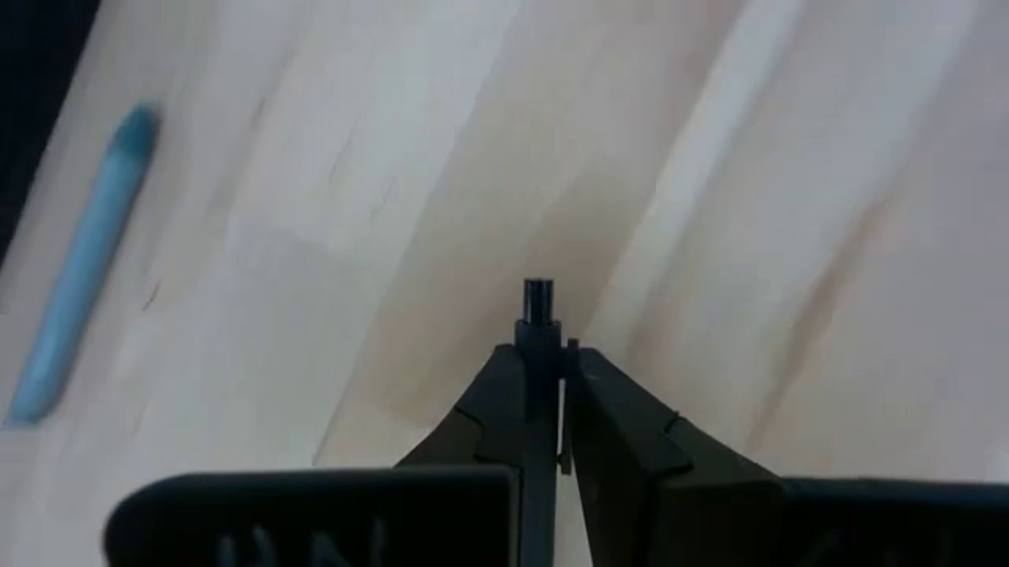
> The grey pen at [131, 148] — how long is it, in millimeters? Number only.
88
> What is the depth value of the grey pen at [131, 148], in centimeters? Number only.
12.5
